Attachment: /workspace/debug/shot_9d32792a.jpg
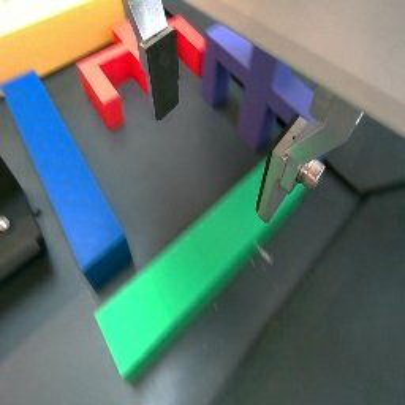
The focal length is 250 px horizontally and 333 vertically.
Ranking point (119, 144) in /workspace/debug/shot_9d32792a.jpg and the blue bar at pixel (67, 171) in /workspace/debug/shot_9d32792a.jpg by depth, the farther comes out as point (119, 144) in /workspace/debug/shot_9d32792a.jpg.
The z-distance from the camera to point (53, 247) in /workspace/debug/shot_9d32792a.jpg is 23 cm.
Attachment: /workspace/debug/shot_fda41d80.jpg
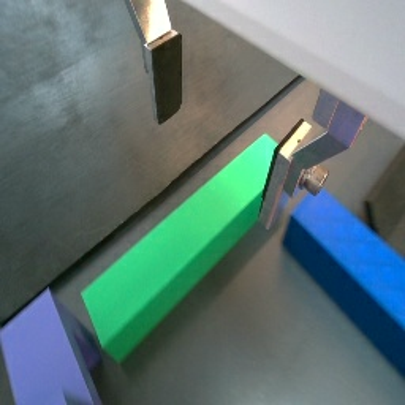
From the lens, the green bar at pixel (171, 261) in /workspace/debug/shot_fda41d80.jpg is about 19 cm away.
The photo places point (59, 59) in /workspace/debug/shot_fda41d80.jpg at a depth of 22 cm.
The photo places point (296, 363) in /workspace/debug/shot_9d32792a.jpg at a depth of 17 cm.
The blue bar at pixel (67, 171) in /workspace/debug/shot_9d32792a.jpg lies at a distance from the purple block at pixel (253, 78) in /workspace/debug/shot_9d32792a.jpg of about 19 cm.
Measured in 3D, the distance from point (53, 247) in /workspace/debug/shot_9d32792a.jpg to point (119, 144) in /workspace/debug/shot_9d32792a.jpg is 11 cm.
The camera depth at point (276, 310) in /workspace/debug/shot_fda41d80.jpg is 21 cm.
